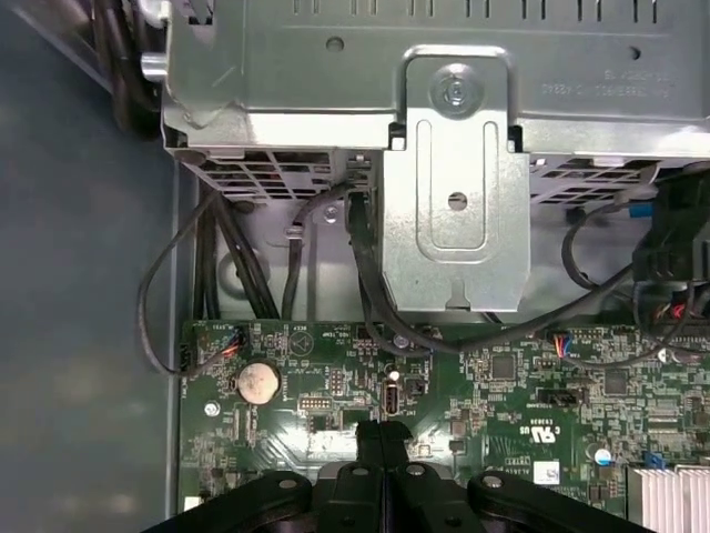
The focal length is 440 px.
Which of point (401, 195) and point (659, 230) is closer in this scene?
point (401, 195)

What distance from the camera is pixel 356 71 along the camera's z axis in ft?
0.47

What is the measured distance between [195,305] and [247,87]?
0.417 ft

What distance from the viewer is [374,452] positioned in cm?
12.8

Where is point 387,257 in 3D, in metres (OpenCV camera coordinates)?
(0.011, -0.005, 0.142)

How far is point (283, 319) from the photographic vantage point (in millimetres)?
230

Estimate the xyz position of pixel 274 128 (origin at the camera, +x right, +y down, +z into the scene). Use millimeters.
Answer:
(-26, -48, 146)

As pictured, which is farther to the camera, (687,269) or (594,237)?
(594,237)

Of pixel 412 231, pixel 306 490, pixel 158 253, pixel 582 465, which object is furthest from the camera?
pixel 582 465

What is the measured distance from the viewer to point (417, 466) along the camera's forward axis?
118 mm

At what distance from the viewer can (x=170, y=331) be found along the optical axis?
21.4cm

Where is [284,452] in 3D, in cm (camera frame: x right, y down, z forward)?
(-3.4, 9.0, 21.9)

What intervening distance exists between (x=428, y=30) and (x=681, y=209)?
0.11m

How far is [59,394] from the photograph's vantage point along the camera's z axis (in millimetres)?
132

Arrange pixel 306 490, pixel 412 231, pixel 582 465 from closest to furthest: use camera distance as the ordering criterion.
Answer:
pixel 306 490 < pixel 412 231 < pixel 582 465

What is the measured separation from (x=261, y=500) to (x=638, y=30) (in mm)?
184

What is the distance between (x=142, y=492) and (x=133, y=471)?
0.01m

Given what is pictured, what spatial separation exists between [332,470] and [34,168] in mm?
116

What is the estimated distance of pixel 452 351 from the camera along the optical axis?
0.20 metres

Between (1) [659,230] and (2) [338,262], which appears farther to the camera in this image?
(2) [338,262]

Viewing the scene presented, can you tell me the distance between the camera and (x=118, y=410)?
16.6 cm

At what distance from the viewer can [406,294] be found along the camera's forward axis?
0.463ft

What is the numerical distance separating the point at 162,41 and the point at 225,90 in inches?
0.96
